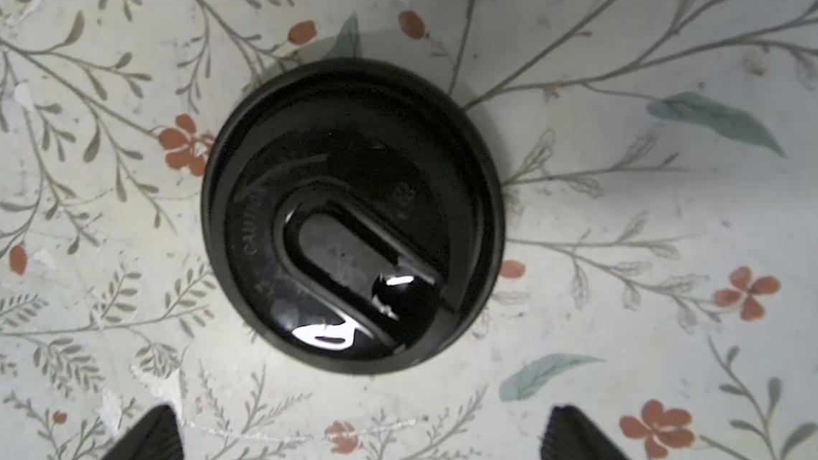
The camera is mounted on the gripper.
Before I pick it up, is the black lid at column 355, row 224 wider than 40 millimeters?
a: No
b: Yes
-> b
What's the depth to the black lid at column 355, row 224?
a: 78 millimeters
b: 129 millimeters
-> b
